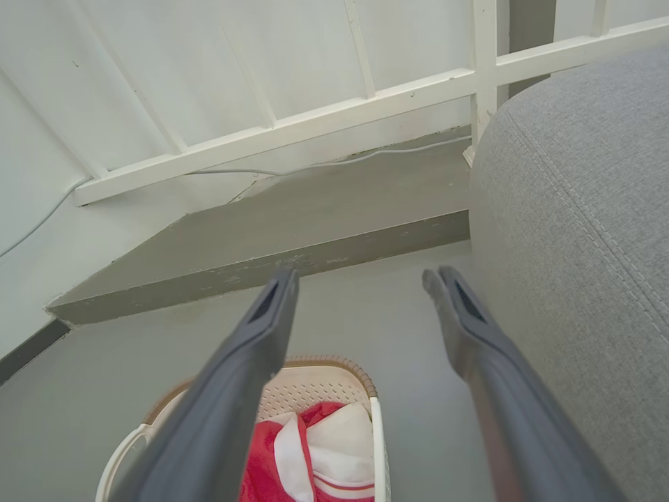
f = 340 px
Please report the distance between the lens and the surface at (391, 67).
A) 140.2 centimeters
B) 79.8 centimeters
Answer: B
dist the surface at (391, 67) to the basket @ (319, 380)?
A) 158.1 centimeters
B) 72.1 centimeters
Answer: B
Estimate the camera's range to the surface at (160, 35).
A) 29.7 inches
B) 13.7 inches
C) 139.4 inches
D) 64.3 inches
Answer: A
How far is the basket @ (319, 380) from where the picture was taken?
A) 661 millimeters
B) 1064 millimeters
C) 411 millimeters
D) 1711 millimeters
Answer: C
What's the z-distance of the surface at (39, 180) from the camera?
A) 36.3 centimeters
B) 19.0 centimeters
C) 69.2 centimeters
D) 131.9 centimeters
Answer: C
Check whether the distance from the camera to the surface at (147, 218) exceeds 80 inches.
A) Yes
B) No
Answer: B
